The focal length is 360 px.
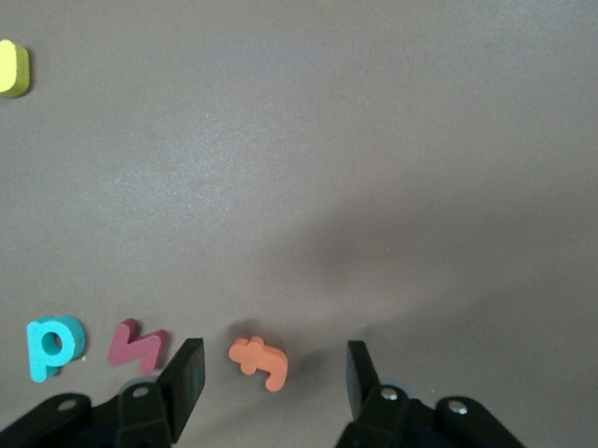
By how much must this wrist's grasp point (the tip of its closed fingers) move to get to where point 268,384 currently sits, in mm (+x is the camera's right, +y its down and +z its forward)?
(-5, 18, 12)

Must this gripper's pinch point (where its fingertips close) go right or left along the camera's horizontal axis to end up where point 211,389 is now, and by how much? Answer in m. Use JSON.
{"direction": "left", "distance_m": 0.036}

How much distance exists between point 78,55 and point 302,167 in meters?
0.127

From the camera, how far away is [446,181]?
0.569 feet

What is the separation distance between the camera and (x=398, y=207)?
6.92 inches

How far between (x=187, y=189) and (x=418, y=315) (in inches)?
5.16

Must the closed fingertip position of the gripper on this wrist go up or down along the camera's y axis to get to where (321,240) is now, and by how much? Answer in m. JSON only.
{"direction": "up", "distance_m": 0.052}

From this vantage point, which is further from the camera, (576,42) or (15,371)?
(15,371)

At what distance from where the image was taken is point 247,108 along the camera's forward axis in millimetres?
177

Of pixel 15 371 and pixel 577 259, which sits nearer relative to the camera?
pixel 577 259

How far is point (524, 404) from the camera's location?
178 millimetres

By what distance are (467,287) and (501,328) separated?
0.086 ft

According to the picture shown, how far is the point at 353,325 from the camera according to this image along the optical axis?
18.1 cm

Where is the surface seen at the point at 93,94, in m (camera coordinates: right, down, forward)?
(-0.105, -0.066, 0.181)

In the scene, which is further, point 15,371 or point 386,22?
point 15,371

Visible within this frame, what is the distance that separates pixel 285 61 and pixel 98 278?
0.146 m

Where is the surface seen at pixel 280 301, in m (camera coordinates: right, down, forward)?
(-0.010, 0.038, 0.182)

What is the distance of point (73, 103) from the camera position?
0.182m

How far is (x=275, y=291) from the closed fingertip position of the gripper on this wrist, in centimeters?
3.2

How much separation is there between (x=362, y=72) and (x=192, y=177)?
0.321 ft

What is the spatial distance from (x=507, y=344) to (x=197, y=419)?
16.2cm

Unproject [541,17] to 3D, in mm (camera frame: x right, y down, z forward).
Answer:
(111, -96, 166)

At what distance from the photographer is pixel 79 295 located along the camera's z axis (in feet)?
0.616

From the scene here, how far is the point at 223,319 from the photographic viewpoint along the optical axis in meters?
0.184

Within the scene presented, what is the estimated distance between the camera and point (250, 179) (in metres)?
0.179
